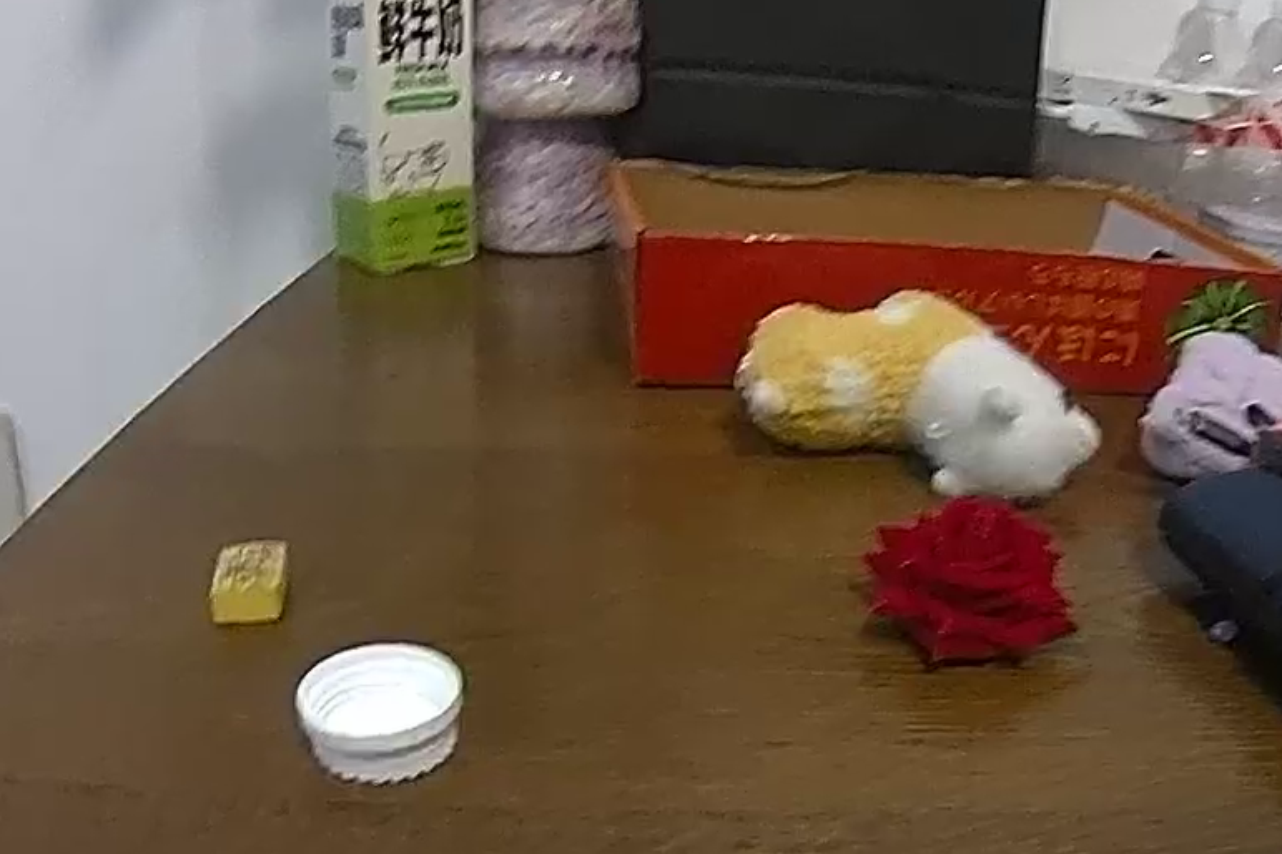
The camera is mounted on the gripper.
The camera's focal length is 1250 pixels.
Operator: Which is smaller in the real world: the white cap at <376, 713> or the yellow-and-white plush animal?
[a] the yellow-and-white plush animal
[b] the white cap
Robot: b
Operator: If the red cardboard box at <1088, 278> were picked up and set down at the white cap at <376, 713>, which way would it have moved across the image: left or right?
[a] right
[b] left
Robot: b
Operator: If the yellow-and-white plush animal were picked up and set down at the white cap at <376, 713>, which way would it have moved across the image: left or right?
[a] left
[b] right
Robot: a
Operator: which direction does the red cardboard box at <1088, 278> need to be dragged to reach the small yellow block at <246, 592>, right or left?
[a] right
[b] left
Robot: b
